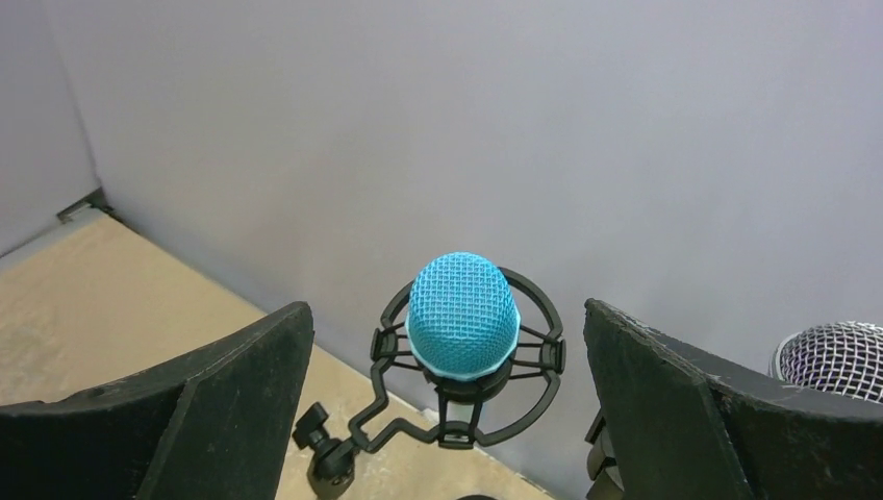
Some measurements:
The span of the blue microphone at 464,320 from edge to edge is 0.05 meters.
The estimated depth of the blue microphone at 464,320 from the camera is 0.17 meters.
